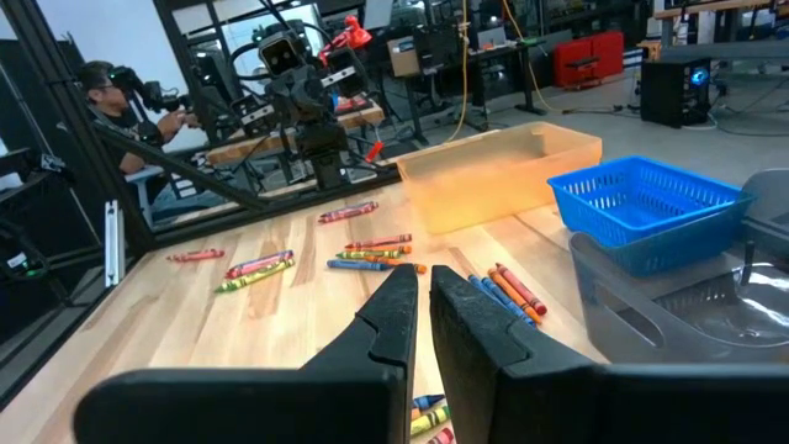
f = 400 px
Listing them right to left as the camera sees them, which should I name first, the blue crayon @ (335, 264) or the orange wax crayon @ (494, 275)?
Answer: the orange wax crayon
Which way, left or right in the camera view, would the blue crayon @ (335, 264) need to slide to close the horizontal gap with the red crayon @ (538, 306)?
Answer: right
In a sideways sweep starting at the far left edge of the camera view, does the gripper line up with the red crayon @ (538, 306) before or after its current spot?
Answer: after
